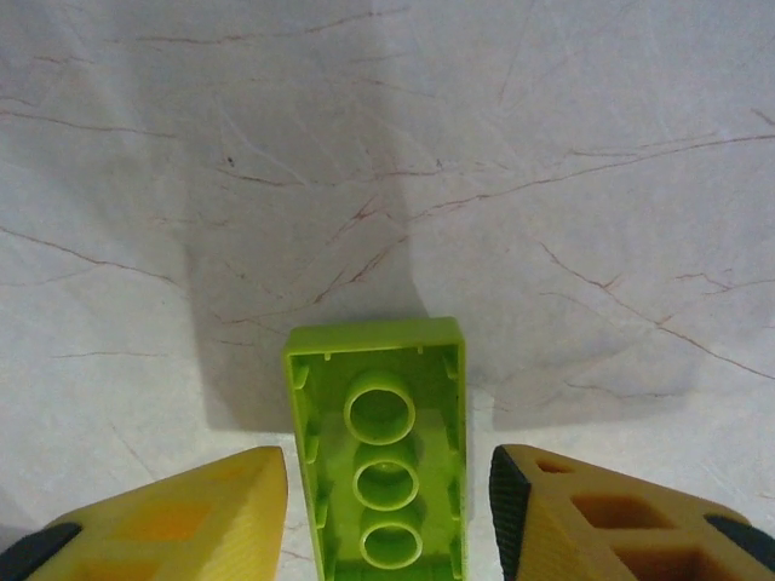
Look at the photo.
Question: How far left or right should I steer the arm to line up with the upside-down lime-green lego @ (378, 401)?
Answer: 2 millimetres left

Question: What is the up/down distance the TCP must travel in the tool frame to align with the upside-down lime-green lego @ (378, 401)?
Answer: 14 millimetres up

